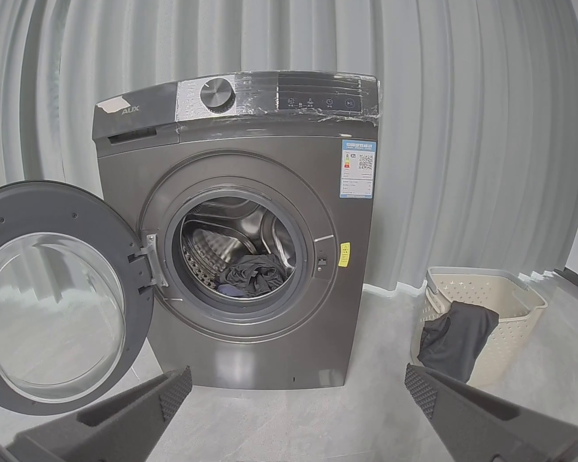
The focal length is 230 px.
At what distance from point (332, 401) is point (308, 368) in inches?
6.09

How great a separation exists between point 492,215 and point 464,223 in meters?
0.22

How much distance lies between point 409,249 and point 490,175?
651 mm

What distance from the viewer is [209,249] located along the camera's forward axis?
31.49 inches

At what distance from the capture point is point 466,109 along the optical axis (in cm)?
90.2

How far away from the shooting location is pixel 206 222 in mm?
778

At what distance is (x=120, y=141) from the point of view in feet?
1.34

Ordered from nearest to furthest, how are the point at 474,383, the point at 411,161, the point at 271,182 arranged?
the point at 271,182 < the point at 474,383 < the point at 411,161

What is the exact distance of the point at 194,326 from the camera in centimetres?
54.9

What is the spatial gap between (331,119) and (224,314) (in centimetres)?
50.2

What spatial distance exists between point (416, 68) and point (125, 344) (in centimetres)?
142.7

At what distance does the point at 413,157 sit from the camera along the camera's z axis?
37.79 inches

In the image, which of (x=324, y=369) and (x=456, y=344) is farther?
(x=324, y=369)

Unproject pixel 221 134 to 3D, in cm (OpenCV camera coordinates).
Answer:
(-12.6, -18.3, 40.9)

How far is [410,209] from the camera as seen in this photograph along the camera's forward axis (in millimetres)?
1038

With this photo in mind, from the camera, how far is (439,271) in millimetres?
703

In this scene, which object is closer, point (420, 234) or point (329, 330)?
point (329, 330)

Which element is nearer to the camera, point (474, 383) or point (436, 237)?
point (474, 383)

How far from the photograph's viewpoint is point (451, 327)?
47.7 centimetres

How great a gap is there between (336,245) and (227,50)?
937mm

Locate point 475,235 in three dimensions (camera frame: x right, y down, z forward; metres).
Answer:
(1.110, 0.002, 1.120)

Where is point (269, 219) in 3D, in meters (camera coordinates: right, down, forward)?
(-0.063, -0.040, 0.750)

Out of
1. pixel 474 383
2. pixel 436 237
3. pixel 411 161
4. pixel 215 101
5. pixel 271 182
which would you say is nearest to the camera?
pixel 215 101
